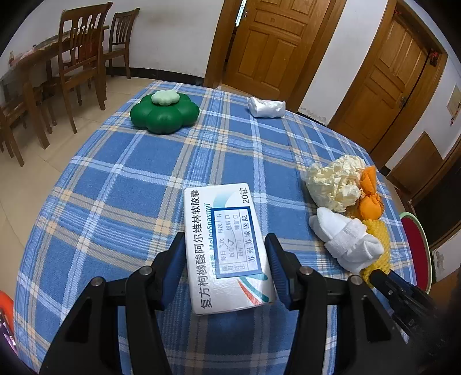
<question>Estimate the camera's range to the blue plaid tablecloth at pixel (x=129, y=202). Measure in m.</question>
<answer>about 0.142 m</answer>
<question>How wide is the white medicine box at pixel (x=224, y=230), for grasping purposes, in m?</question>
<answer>about 0.048 m</answer>
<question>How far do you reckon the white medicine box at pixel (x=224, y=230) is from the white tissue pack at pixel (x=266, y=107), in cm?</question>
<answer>about 25.1 cm</answer>
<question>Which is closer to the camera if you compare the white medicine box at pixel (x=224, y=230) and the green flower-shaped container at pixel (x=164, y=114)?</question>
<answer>the white medicine box</answer>
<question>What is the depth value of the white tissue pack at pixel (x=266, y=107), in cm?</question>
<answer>about 28.1 cm</answer>
